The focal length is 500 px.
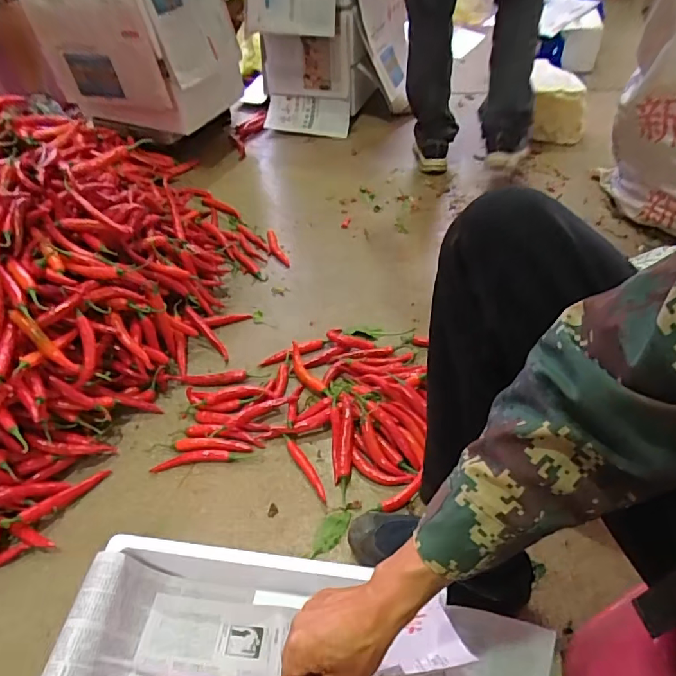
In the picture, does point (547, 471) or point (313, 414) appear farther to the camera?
point (313, 414)

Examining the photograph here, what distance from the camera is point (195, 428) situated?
0.887 meters

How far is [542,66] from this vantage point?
1549 mm

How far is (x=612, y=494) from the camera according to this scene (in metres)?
0.370

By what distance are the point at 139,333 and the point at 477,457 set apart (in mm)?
726

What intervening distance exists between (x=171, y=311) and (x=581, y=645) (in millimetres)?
898

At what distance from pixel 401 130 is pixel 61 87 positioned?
0.965 m

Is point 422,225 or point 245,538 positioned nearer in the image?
point 245,538

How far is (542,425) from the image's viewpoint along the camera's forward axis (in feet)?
1.188

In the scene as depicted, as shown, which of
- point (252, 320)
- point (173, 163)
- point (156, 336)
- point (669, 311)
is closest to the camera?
point (669, 311)

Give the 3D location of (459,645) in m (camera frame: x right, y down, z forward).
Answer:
(0.127, 0.322, 0.468)

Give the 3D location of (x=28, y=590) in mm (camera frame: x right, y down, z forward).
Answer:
(-454, 376, 706)

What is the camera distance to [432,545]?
38.7 centimetres

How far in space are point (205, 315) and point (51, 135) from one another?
0.480m

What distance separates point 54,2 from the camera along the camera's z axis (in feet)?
4.340

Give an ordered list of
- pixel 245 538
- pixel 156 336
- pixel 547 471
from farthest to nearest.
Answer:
pixel 156 336
pixel 245 538
pixel 547 471

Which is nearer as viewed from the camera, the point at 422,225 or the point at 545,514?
the point at 545,514

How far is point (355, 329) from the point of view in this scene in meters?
1.043

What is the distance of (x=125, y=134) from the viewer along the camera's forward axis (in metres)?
1.570

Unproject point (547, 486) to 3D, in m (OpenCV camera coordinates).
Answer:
(0.164, 0.118, 0.367)

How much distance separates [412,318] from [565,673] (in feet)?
2.259

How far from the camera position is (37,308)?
83.0 centimetres

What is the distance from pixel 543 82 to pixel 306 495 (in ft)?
4.432
